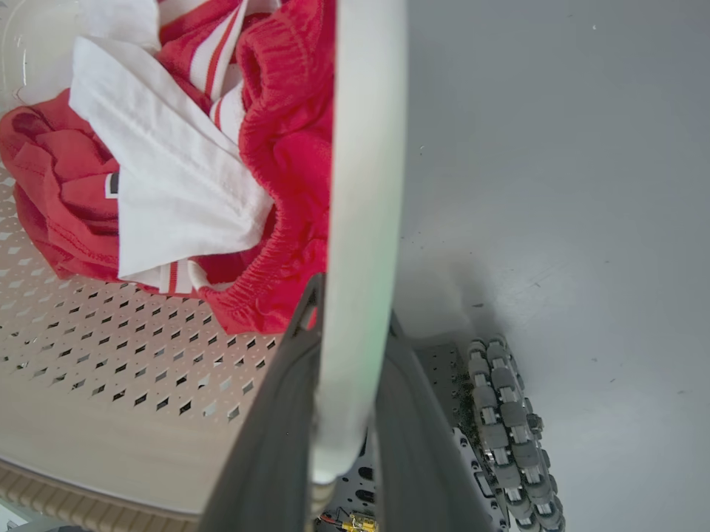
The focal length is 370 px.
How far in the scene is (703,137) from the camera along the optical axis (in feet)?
1.18

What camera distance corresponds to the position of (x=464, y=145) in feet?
1.34

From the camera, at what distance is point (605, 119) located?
0.37 m

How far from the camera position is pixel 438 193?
1.412ft

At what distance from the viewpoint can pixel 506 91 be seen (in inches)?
15.08

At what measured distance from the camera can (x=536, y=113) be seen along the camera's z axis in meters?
0.39

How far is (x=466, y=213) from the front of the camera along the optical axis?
0.43 metres

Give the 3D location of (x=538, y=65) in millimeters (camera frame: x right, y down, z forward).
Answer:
(184, -202, 369)

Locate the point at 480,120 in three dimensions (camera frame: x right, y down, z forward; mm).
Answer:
(134, -157, 397)

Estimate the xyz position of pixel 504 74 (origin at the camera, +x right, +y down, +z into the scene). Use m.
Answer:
(0.152, -0.197, 0.377)

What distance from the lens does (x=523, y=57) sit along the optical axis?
0.37 metres

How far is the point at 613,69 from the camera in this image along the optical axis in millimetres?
358
